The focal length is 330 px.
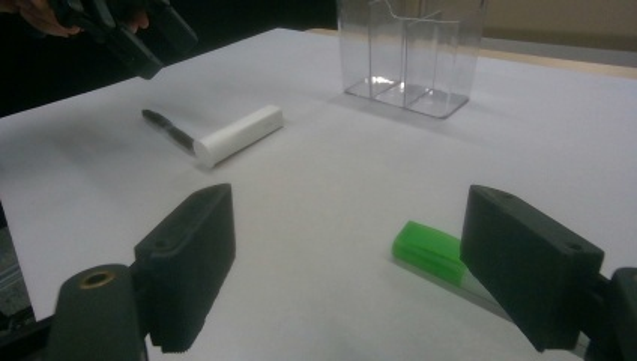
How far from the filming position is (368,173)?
0.844 feet

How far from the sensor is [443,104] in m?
0.300

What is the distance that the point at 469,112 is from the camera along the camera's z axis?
12.43 inches

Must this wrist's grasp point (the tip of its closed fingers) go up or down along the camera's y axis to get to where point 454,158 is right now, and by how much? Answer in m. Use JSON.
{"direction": "up", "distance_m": 0.027}

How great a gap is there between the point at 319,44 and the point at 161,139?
0.317 m

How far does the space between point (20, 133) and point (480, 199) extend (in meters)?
0.490

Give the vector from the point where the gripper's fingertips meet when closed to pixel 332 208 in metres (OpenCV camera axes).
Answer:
(0.002, 0.010, 0.118)

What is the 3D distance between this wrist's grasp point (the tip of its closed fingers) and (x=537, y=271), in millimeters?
58

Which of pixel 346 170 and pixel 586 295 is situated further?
pixel 346 170

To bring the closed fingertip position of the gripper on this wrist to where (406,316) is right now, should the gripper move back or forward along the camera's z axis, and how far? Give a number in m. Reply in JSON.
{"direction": "forward", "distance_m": 0.051}

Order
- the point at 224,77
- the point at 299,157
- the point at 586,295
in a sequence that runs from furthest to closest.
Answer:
the point at 224,77
the point at 299,157
the point at 586,295

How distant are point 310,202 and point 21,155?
319mm

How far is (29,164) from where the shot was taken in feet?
1.053

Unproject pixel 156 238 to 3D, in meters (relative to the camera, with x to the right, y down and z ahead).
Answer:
(-0.034, 0.012, 0.068)

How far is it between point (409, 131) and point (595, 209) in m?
0.146

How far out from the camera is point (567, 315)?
6.7cm

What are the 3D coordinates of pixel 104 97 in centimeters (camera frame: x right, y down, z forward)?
(-29.2, -11.6, 44.4)

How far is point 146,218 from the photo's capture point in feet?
0.793

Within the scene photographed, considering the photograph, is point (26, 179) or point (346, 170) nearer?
point (346, 170)

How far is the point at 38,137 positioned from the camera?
0.364 meters

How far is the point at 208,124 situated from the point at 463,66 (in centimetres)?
25.9

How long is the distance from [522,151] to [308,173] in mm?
171

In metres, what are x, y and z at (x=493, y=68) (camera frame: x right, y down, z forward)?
(0.213, -0.137, 0.391)

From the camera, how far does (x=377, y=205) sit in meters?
0.228

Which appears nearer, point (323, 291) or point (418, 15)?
point (323, 291)

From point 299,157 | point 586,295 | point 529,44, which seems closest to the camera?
point 586,295

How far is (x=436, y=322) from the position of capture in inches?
6.27
